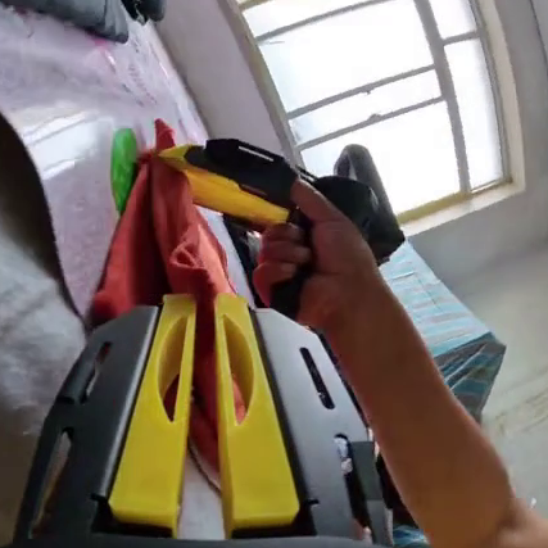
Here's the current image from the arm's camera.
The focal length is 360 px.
**Question:** is pixel (368, 39) further away than 500 centimetres from cam
(Y/N)
**Answer:** N

**Question:** So which is further, pixel (480, 375) or pixel (221, 69)?
**Answer:** pixel (221, 69)

**Question:** Report the depth value at pixel (235, 96). Round it. Spell it out.
**Answer:** two hundred sixty-one centimetres

**Question:** Could you estimate how far pixel (282, 77) is from the camera? Round it. Spell it out.
**Answer:** two hundred seventy-four centimetres

